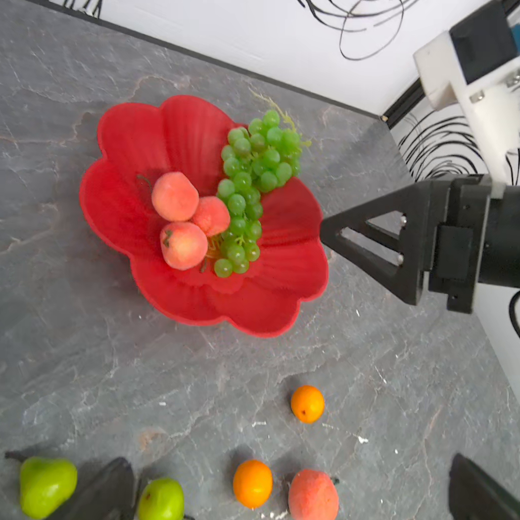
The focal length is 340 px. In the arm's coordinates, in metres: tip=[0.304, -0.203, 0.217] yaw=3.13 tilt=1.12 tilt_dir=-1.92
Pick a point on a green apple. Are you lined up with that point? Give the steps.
Green apple: pixel (162, 498)
Going straight down, the gripper lands at: (124, 486)
Error right in the picture ≈ 0.021 m
Error up in the picture ≈ -0.007 m
Picture right, in the arm's axes = (cos(yaw), sin(yaw)) = (cos(3.13), sin(3.13)) = (-1.000, 0.012)
Picture up, in the arm's axes = (-sin(yaw), cos(yaw)) = (-0.012, -1.000)
Move = error right × picture right + error up × picture up = 0.021 × (-1.000, 0.012) + (-0.007) × (-0.012, -1.000) = (-0.021, 0.007) m
New position = tip + move = (0.304, -0.203) + (-0.021, 0.007) = (0.283, -0.196) m
Length of the move = √((-0.021)² + 0.007²) = 0.022 m
Lined up (within 0.02 m)? 0.022 ≥ 0.02, so no
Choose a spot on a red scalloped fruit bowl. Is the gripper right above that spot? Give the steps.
Red scalloped fruit bowl: pixel (152, 140)
Going straight down, the gripper lands at: (124, 486)
Error right in the picture ≈ -0.047 m (measured parallel to the ground, though from here the point appears right of the landing spot)
Error up in the picture ≈ 0.281 m
Picture right, in the arm's axes = (cos(yaw), sin(yaw)) = (cos(3.13), sin(3.13)) = (-1.000, 0.012)
Picture up, in the arm's axes = (-sin(yaw), cos(yaw)) = (-0.012, -1.000)
Move = error right × picture right + error up × picture up = -0.047 × (-1.000, 0.012) + 0.281 × (-0.012, -1.000) = (0.044, -0.282) m
New position = tip + move = (0.304, -0.203) + (0.044, -0.282) = (0.348, -0.485) m
Length of the move = √(0.044² + (-0.282)²) = 0.285 m
Lined up (within 0.02 m)? 0.285 ≥ 0.02, so no
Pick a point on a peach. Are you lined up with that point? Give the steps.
Peach: pixel (173, 192)
Going straight down, the gripper lands at: (124, 486)
Error right in the picture ≈ -0.021 m (measured parallel to the ground, though from here the point appears right of the landing spot)
Error up in the picture ≈ 0.211 m
Picture right, in the arm's axes = (cos(yaw), sin(yaw)) = (cos(3.13), sin(3.13)) = (-1.000, 0.012)
Picture up, in the arm's axes = (-sin(yaw), cos(yaw)) = (-0.012, -1.000)
Move = error right × picture right + error up × picture up = -0.021 × (-1.000, 0.012) + 0.211 × (-0.012, -1.000) = (0.018, -0.211) m
New position = tip + move = (0.304, -0.203) + (0.018, -0.211) = (0.322, -0.414) m
Length of the move = √(0.018² + (-0.211)²) = 0.212 m
Lined up (within 0.02 m)? 0.212 ≥ 0.02, so no
